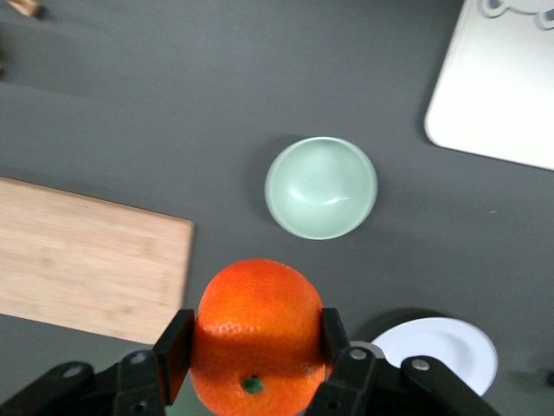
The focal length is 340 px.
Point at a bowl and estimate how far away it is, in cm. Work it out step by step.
Position in the image: (322, 179)
Edges: (265, 188), (376, 188)
Size in the image = 376 - 265 = 111 px
True size: about 14.1 cm
Distance from the camera = focal length * true size / size in the image = 340 * 14.1 / 111 = 43.2 cm
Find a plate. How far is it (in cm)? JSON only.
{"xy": [448, 340], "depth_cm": 54.9}
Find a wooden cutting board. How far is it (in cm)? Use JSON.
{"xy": [91, 264], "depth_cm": 51.8}
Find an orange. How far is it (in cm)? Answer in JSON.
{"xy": [256, 357], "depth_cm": 13.4}
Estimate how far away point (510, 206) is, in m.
0.48
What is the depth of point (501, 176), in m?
0.47
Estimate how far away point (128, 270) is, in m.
0.52
